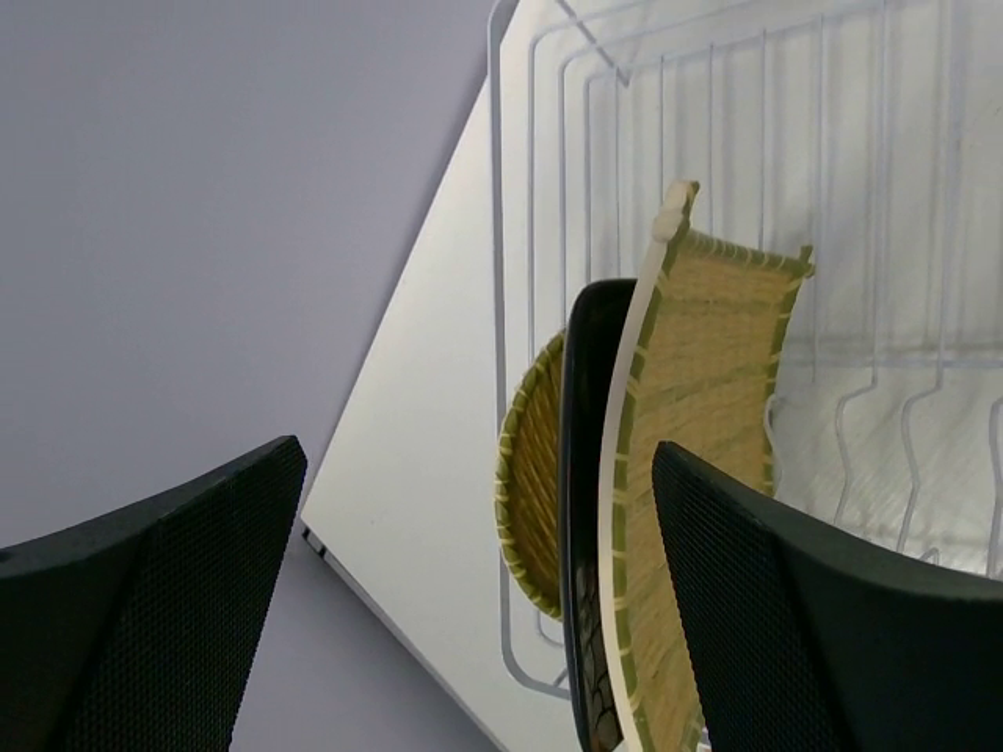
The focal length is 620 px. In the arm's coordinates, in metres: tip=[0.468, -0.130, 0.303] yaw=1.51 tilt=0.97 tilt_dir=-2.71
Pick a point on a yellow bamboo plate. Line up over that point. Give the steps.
Yellow bamboo plate: at (698, 356)
Spot straight below the gripper: (614, 419)
Gap right in the image ≈ 0.015 m
Gap up in the image ≈ 0.022 m
Image right, in the arm's axes = (cos(yaw), sin(yaw)) = (cos(1.51), sin(1.51)) = (0.061, 0.998)
Image up, in the arm's axes = (-sin(yaw), cos(yaw)) = (-0.998, 0.061)
Move = gap right · image right + gap up · image up = 0.015 · (0.061, 0.998) + 0.022 · (-0.998, 0.061) = (-0.021, 0.016) m
Goal = tip + move = (0.468, -0.130) + (-0.021, 0.016) = (0.447, -0.114) m
Length of the move = √((-0.021)² + 0.016²) = 0.026 m
Lined up already (within 0.02 m)? 0.026 ≥ 0.02, so no
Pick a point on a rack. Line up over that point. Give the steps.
Rack: at (834, 124)
Spot straight below the gripper: (614, 419)
Gap right in the image ≈ 0.041 m
Gap up in the image ≈ 0.154 m
Image right, in the arm's axes = (cos(yaw), sin(yaw)) = (cos(1.51), sin(1.51)) = (0.061, 0.998)
Image up, in the arm's axes = (-sin(yaw), cos(yaw)) = (-0.998, 0.061)
Move = gap right · image right + gap up · image up = 0.041 · (0.061, 0.998) + 0.154 · (-0.998, 0.061) = (-0.151, 0.050) m
Goal = tip + move = (0.468, -0.130) + (-0.151, 0.050) = (0.317, -0.080) m
Length of the move = √((-0.151)² + 0.050²) = 0.159 m
Lined up already (within 0.02 m)? 0.159 ≥ 0.02, so no
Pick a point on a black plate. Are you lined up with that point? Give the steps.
Black plate: at (590, 340)
Spot straight below the gripper: (614, 419)
Gap right in the image ≈ -0.010 m
Gap up in the image ≈ 0.027 m
Image right, in the arm's axes = (cos(yaw), sin(yaw)) = (cos(1.51), sin(1.51)) = (0.061, 0.998)
Image up, in the arm's axes = (-sin(yaw), cos(yaw)) = (-0.998, 0.061)
Move = gap right · image right + gap up · image up = -0.010 · (0.061, 0.998) + 0.027 · (-0.998, 0.061) = (-0.028, -0.008) m
Goal = tip + move = (0.468, -0.130) + (-0.028, -0.008) = (0.440, -0.138) m
Length of the move = √((-0.028)² + (-0.008)²) = 0.029 m
Lined up (within 0.02 m)? 0.029 ≥ 0.02, so no
